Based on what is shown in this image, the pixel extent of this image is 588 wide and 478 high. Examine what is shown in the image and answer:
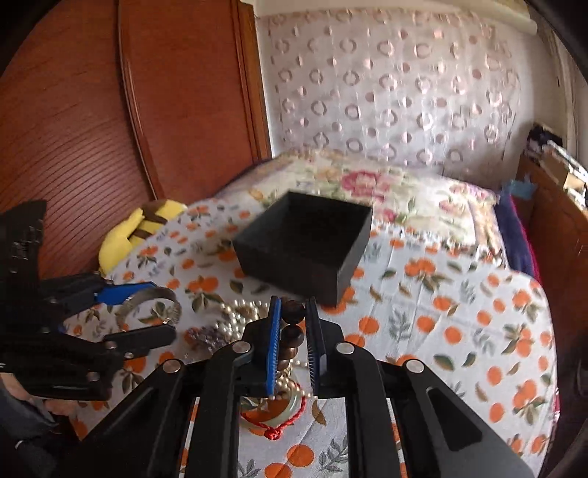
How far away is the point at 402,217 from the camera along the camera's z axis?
0.810 metres

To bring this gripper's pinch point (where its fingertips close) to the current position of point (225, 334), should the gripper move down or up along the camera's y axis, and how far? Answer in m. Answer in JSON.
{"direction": "down", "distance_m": 0.046}

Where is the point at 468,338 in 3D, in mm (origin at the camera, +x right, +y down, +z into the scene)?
(184, 95, 170)

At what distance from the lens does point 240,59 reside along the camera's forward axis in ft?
3.069

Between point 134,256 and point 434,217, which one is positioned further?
point 434,217

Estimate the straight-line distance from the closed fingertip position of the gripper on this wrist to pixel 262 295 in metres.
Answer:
0.132

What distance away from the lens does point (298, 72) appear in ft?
5.444

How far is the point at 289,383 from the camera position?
6.28 inches

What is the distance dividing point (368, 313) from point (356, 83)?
2021 mm

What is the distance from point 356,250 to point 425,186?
102.1 centimetres

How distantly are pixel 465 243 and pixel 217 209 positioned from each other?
0.806 meters

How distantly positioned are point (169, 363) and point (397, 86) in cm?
209.7

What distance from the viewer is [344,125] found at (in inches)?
71.95

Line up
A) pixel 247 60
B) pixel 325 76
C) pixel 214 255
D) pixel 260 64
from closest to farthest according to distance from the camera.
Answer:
pixel 214 255 → pixel 247 60 → pixel 325 76 → pixel 260 64

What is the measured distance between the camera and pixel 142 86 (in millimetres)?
572

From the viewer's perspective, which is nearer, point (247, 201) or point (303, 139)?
point (247, 201)

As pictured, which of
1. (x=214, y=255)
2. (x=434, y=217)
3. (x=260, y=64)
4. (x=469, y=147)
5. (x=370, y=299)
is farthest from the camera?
(x=260, y=64)

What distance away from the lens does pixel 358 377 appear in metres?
0.060

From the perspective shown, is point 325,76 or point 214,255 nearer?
point 214,255

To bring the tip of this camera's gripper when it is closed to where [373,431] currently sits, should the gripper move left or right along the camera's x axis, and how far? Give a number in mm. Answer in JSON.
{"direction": "right", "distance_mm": 19}

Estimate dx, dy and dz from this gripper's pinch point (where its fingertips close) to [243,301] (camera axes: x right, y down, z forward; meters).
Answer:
(-0.056, 0.022, 0.111)

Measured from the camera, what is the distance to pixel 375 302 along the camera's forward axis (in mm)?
229

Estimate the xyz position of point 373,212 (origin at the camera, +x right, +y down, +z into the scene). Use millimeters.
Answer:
(320, -139, 849)

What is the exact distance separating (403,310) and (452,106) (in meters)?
1.967

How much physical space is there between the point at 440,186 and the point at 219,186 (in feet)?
3.902

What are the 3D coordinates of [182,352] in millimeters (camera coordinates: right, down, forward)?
(-118, 111, 203)

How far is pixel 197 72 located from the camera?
0.770 metres
